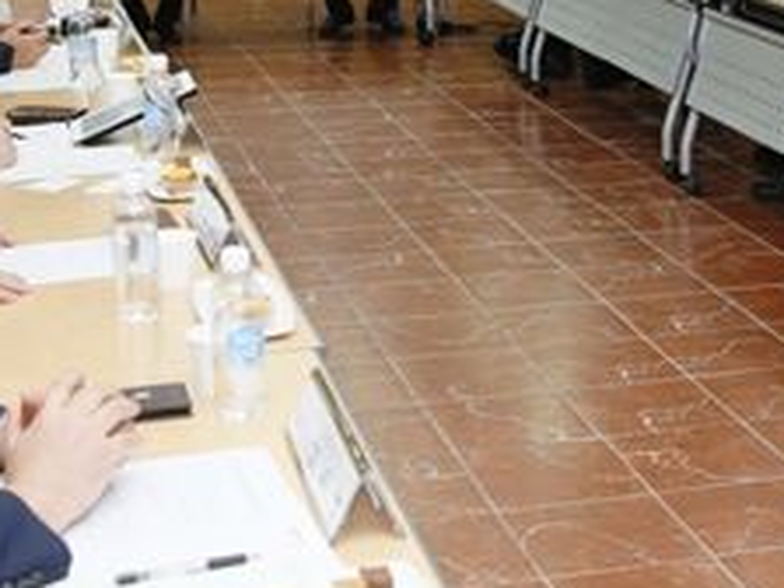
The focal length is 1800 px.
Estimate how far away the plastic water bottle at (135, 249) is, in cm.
260.8
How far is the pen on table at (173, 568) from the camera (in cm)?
174.0
